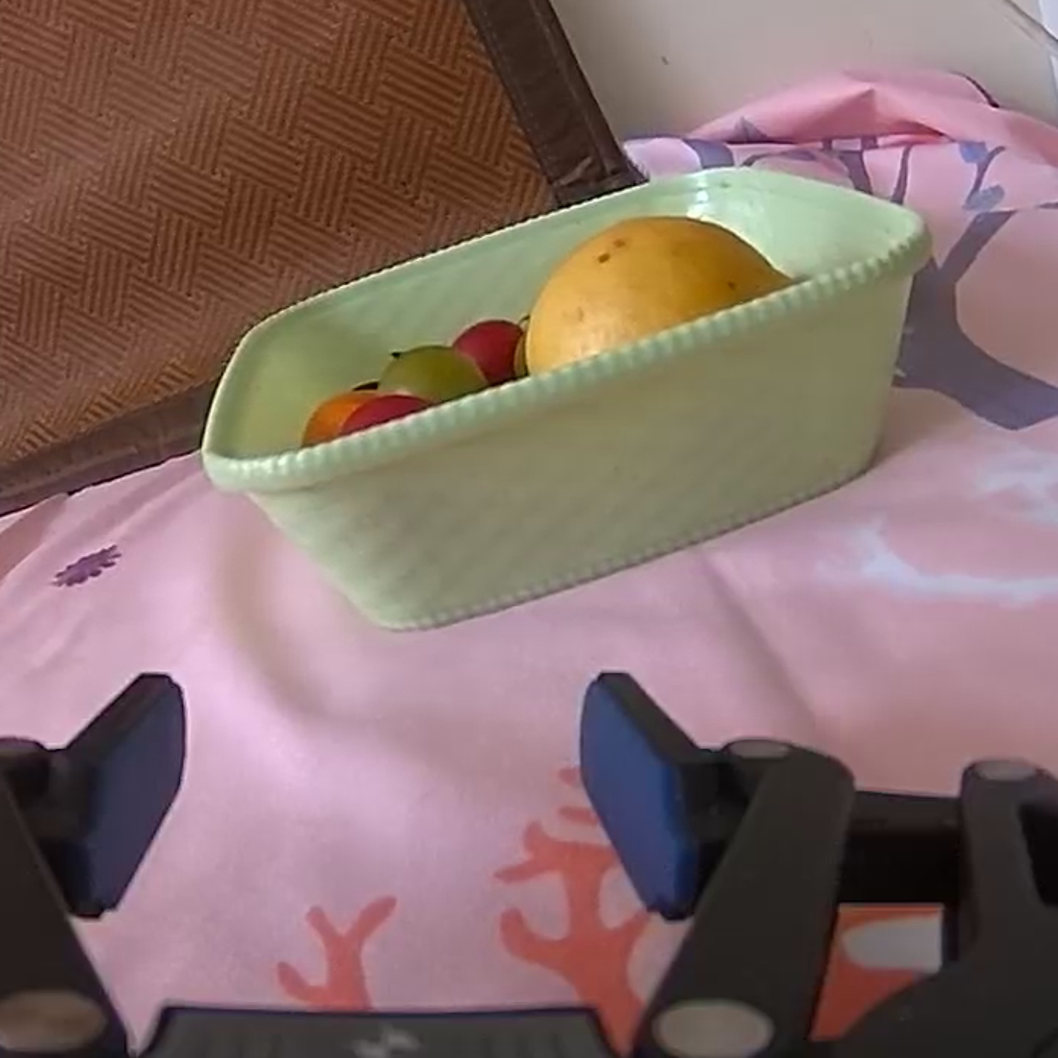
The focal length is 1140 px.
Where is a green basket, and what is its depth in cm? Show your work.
Pixel: (466, 507)
Endpoints: (256, 501), (908, 283)
Apparent size = √((908 − 256)² + (501 − 283)²) = 687 px
Actual size ≈ 14.5 cm
Depth = focal length × actual size ÷ apparent size = 1140 × 14.5 ÷ 687 = 24.1 cm
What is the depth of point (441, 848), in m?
0.184
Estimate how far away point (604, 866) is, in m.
0.165
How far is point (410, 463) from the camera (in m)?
0.226
